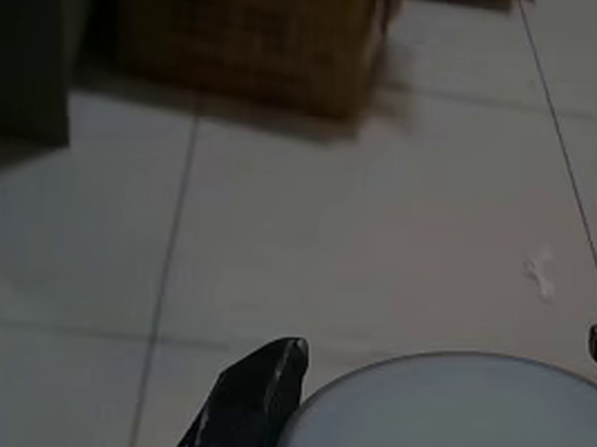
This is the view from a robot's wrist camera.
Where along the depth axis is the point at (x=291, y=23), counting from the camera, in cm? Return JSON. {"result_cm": 117}
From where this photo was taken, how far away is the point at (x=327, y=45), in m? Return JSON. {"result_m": 1.19}
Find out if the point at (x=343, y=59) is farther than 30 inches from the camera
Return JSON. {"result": true}
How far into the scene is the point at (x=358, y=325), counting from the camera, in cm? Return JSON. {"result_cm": 101}
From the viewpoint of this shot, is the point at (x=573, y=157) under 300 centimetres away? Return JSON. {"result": true}
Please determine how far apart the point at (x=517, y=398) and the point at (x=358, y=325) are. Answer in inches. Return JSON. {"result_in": 37}
